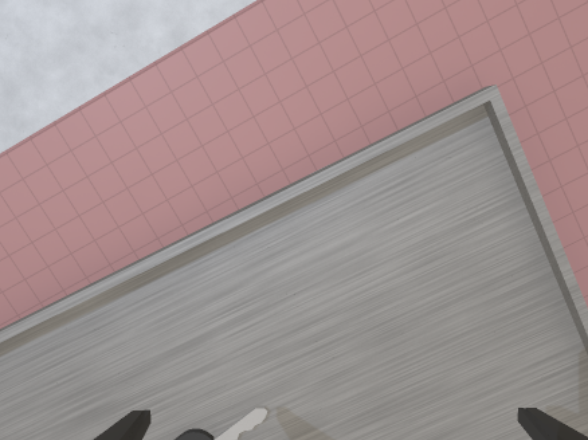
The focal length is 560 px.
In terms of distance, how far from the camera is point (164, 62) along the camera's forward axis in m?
0.207

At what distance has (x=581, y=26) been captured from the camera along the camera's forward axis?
0.202 metres

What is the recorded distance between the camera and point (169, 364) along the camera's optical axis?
0.224 metres

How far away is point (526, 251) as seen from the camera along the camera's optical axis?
0.700 ft

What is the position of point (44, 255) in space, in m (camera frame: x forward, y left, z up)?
(0.221, 0.099, -0.014)

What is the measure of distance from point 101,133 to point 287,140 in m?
0.071

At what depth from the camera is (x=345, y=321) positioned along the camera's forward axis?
22.0cm

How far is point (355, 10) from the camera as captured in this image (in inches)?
7.99

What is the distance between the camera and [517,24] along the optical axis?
20.3 centimetres

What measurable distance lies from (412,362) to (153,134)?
0.135 meters

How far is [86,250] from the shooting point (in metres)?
0.220

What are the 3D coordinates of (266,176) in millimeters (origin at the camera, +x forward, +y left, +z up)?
(214, 11, 16)
